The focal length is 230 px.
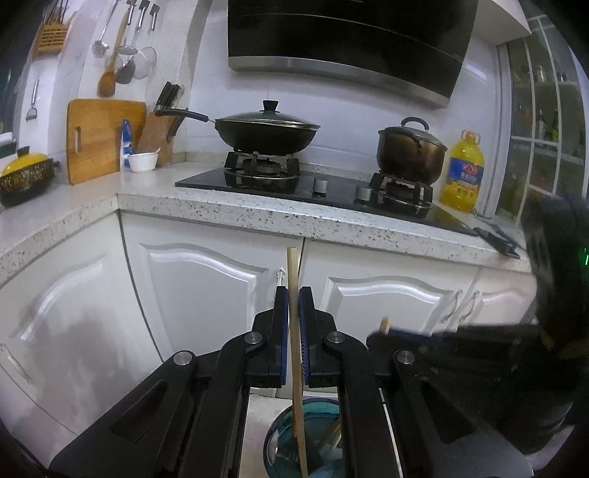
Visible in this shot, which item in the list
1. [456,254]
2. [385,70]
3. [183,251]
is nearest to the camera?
[456,254]

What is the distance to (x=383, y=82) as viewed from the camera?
25.95 inches

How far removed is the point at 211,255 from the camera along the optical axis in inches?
18.15

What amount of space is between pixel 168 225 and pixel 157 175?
256mm

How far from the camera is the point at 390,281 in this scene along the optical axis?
0.452 meters

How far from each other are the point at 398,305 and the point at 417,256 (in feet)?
0.437

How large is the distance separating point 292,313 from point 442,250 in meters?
0.404

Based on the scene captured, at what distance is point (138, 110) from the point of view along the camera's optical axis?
0.648 meters

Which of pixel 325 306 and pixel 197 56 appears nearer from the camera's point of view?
pixel 325 306

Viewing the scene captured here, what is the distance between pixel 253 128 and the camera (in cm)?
53.0

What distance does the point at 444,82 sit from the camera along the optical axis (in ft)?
1.860

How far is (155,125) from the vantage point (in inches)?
25.51

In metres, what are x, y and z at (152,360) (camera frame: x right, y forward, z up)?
(-0.507, 0.626, -0.439)

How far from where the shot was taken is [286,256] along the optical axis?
0.442m

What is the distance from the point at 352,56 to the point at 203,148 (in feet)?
2.431

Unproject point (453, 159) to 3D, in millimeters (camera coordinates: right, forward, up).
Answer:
(681, 728, 339)

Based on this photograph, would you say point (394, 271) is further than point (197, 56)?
No

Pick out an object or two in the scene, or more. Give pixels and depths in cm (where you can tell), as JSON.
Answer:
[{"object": "cutting board", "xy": [99, 136]}, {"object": "pot", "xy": [409, 154], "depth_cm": 53.7}, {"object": "wooden chopstick", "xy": [295, 331]}, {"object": "oil bottle", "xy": [464, 173], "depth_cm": 69.8}, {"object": "speckled counter", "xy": [258, 213], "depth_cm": 38.8}, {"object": "blue-green glass cup", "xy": [317, 438]}]
